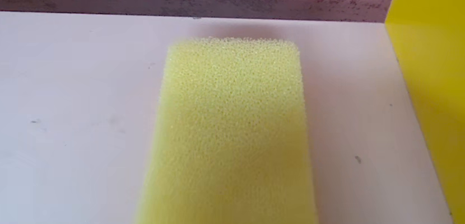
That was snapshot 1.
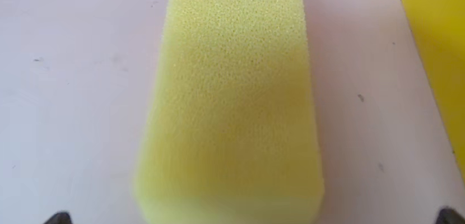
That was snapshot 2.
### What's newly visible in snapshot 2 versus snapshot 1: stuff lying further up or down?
Down.

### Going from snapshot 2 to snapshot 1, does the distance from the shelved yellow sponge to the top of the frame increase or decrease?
Increase.

